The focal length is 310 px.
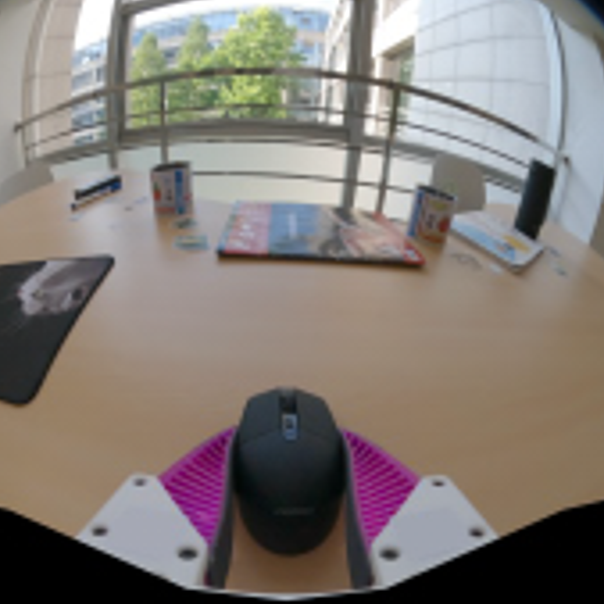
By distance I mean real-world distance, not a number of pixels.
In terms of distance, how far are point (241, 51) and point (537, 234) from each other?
1694 mm

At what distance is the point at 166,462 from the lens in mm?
170

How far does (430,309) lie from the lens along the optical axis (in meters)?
0.335

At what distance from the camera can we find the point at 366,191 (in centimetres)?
177.4

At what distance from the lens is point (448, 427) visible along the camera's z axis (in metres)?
0.211

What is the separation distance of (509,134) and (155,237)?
2.202m

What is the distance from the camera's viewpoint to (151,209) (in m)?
0.515

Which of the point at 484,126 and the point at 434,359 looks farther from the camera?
the point at 484,126

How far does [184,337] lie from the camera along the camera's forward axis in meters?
0.264

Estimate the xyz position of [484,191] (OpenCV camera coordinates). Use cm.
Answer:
(94.1, -57.8, 133.4)

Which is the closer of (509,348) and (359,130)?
(509,348)

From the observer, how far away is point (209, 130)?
159.5cm

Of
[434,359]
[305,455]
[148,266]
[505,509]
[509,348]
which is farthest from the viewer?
[148,266]

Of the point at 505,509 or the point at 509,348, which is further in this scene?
the point at 509,348

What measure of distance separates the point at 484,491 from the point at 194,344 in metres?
0.265

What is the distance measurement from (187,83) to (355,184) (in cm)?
116.8

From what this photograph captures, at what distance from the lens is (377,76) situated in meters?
1.387

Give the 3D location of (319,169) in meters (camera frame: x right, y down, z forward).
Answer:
(0.112, -0.786, 1.742)

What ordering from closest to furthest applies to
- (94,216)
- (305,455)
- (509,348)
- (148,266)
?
1. (305,455)
2. (509,348)
3. (148,266)
4. (94,216)

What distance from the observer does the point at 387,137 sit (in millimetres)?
1541

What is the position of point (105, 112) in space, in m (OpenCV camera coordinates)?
(-1.255, -1.270, 1.440)

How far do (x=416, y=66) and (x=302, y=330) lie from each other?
2.008m

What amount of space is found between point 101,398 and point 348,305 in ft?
0.820
